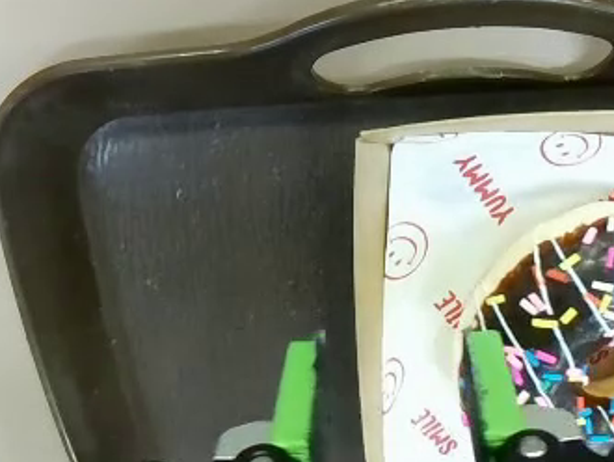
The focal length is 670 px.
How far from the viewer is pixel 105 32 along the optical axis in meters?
0.204

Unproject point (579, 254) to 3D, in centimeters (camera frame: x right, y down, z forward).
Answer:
(7.1, 0.7, 16.6)

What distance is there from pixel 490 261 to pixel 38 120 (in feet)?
0.466

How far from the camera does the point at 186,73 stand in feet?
0.602

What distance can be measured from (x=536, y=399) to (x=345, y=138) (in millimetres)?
95

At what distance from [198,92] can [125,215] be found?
0.174ft

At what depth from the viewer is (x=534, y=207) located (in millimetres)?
183

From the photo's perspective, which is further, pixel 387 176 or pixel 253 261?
pixel 253 261

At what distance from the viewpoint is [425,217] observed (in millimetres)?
188

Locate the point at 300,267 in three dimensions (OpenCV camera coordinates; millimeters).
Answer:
(-2, 12, 219)

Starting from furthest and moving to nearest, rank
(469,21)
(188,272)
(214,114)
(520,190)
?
(188,272) > (214,114) > (520,190) > (469,21)

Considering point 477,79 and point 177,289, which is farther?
point 177,289

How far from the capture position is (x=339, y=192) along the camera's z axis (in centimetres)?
20.9

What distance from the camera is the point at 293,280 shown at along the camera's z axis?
221mm

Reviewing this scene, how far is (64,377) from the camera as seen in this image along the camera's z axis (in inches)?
8.77

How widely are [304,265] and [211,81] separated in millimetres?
67

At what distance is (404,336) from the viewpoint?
0.201 m

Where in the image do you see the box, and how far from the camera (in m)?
[436, 177], 0.184 m
